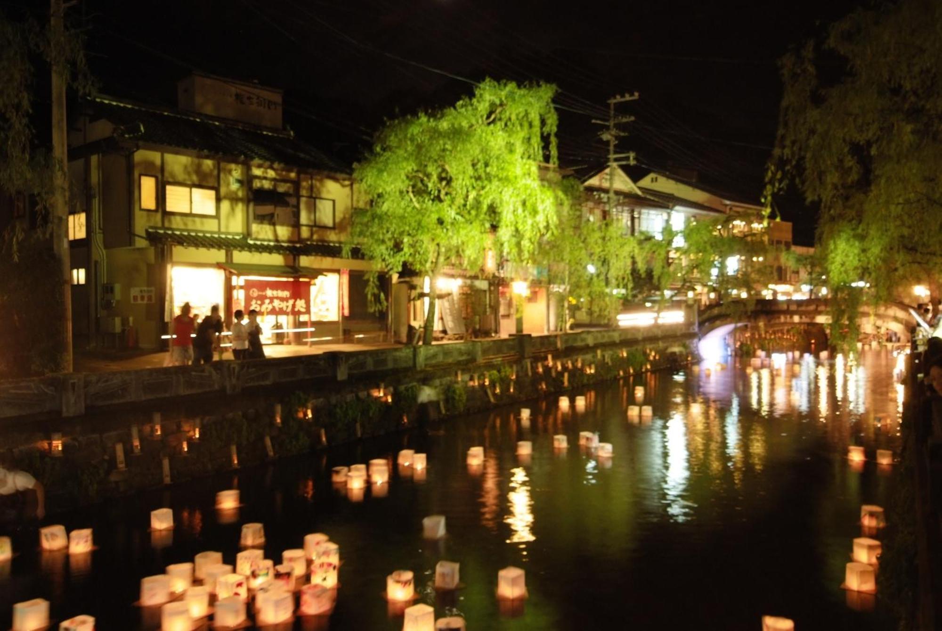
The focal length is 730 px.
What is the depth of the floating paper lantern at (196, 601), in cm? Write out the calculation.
Edge pixels: (196, 585), (196, 620)
Real span ≈ 39.1 cm
Apparent span = 620 - 585 = 35 px
Depth = focal length × real span / apparent span = 730 × 39.1 / 35 = 815.5 cm
